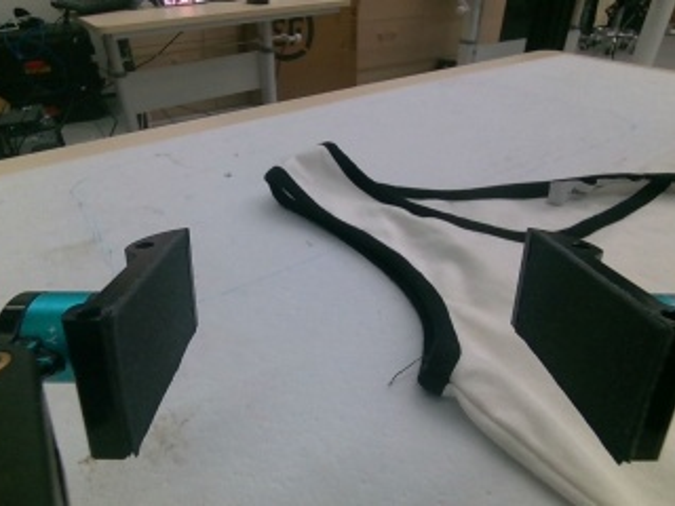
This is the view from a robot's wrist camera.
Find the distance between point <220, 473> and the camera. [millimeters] 134 mm
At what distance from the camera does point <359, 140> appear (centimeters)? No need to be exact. 36 cm
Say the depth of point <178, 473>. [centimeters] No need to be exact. 13 cm
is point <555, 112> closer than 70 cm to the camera yes
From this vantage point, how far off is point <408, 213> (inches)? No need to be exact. 10 in
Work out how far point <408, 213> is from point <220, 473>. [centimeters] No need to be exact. 17 cm
